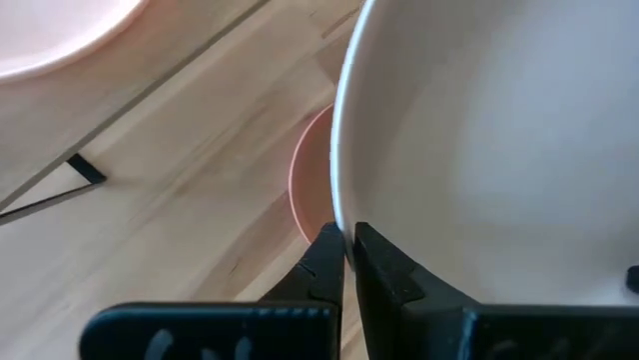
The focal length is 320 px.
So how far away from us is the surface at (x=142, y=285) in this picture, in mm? around 293 mm
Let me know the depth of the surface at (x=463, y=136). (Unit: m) around 0.126 m
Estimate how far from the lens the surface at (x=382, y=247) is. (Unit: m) around 0.085 m
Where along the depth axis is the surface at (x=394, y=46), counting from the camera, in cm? around 10.8 cm
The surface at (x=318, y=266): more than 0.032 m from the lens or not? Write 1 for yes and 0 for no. 1
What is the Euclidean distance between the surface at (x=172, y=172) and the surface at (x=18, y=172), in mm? around 154 mm
